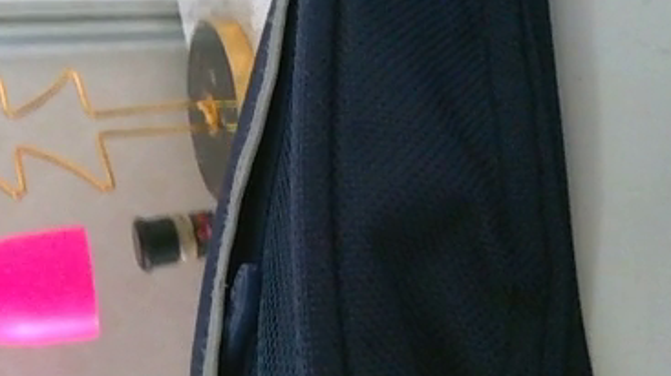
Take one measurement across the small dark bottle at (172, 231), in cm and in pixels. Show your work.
Real size ~ 3.4 cm
Endpoints: (171, 216), (176, 261)
Size in pixels = sqrt((176 - 171)**2 + (261 - 216)**2) = 45 px
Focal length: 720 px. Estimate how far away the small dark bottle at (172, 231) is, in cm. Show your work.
Distance from the camera = focal length * real size / size in pixels = 720 * 3.4 / 45 = 54.4 cm
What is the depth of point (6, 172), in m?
0.703
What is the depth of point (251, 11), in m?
0.545
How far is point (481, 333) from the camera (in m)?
0.094
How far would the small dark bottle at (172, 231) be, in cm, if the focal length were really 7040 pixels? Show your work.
Distance from the camera = focal length * real size / size in pixels = 7040 * 3.4 / 45 = 531.9 cm
